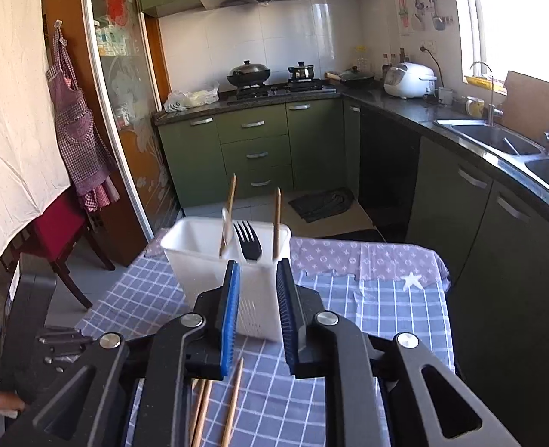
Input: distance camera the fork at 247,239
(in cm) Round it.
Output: ~31 centimetres
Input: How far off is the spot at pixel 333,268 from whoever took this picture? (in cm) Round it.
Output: ~44 centimetres
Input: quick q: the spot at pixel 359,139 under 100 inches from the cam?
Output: yep
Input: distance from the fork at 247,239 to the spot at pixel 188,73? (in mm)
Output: ~2063 millimetres
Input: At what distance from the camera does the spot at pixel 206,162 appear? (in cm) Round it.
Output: ~176 centimetres
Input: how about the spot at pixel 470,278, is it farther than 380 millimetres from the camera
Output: yep
